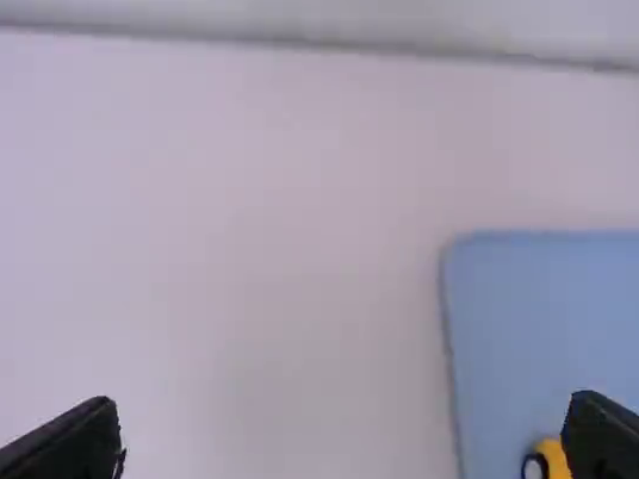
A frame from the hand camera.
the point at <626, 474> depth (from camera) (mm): 72
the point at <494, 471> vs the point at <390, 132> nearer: point at <494, 471>
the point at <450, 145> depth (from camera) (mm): 389
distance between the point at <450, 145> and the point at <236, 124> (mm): 175
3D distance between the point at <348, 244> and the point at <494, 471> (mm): 189
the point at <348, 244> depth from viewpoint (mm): 349
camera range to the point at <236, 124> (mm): 362
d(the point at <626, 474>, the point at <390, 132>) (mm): 335
